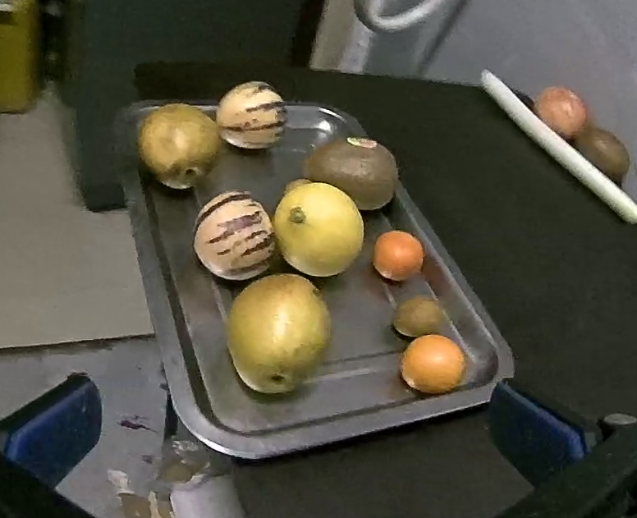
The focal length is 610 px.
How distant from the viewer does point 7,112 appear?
1.573 metres

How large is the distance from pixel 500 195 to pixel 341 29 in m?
0.486

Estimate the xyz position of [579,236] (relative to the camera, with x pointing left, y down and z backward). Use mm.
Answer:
(-232, -18, -508)

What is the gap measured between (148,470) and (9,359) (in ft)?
1.179

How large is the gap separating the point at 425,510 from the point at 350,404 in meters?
0.070

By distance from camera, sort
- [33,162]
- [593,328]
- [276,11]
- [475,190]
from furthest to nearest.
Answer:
1. [33,162]
2. [276,11]
3. [475,190]
4. [593,328]

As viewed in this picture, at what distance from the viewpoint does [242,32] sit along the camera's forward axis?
121.4 centimetres

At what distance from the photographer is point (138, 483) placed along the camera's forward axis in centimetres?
97.8

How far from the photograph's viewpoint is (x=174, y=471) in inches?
30.61

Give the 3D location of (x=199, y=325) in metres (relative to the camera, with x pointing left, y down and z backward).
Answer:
(0.066, 0.038, -0.339)

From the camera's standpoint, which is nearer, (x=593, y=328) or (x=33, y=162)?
(x=593, y=328)

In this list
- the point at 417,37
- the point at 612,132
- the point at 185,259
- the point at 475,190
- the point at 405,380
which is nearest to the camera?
the point at 405,380

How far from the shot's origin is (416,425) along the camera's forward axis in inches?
12.80

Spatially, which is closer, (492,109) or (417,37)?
(492,109)

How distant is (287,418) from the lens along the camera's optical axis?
30.7cm

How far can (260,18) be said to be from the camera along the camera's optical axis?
1.207 m

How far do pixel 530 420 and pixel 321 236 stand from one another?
0.239 m

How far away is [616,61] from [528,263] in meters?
0.302

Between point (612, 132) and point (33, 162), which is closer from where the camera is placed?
point (612, 132)

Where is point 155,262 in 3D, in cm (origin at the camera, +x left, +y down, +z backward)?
(9.3, 0.2, -34.3)

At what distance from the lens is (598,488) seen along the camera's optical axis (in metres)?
0.076

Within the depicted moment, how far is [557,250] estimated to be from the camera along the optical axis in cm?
48.4

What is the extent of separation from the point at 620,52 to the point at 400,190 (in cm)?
34.2
